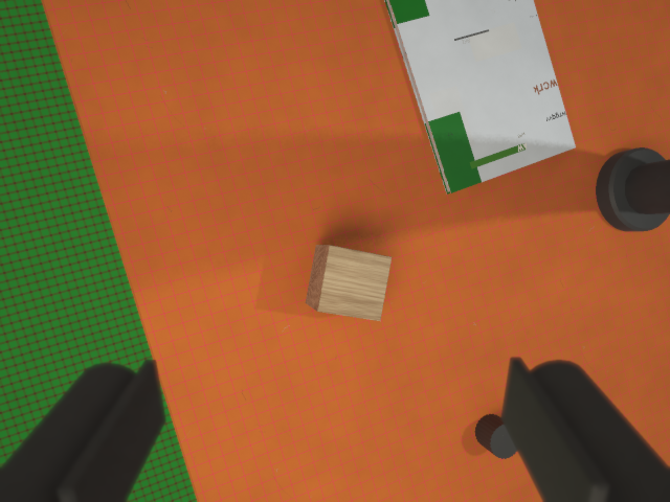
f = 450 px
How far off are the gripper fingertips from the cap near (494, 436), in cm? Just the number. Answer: 40.4
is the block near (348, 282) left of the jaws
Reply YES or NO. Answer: NO
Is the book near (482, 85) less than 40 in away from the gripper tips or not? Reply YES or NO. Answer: YES
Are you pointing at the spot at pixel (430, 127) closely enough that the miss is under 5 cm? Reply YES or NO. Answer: NO
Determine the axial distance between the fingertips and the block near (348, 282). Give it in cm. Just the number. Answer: 25.8
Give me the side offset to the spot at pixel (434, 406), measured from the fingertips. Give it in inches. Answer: right 4.0
